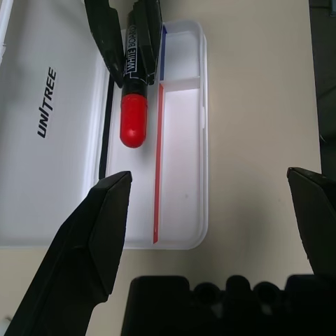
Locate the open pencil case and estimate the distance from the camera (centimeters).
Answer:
(183, 209), 20.8 centimeters

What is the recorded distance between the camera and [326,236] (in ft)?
0.28

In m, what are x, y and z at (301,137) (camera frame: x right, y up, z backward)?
(0.101, 0.023, -0.201)

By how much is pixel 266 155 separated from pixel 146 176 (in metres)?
0.10

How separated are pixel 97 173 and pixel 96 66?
0.317 ft

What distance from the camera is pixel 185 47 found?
24.9 cm

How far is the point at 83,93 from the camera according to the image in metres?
0.23

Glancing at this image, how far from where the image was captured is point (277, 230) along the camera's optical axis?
0.19 meters

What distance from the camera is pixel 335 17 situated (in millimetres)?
980

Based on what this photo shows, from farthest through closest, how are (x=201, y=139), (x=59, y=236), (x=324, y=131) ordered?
(x=324, y=131), (x=201, y=139), (x=59, y=236)

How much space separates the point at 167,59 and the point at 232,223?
155 mm

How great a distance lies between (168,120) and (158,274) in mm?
121

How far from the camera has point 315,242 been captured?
3.59 inches

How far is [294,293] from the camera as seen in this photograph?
0.191 ft

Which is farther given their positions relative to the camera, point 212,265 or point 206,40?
point 206,40

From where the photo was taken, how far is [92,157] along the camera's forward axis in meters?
0.23

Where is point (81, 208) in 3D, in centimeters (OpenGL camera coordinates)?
(-2.9, -1.3, -9.5)

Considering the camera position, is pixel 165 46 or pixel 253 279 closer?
pixel 253 279
